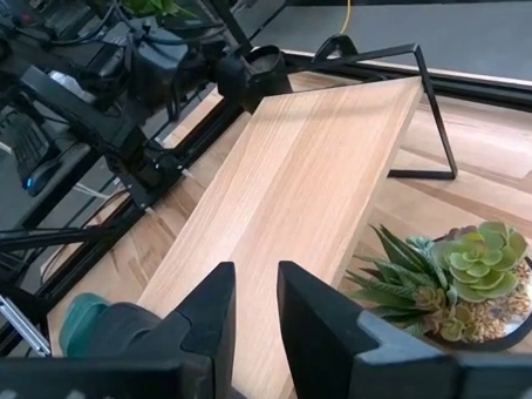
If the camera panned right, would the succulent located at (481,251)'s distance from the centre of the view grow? no
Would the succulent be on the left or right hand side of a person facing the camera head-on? left
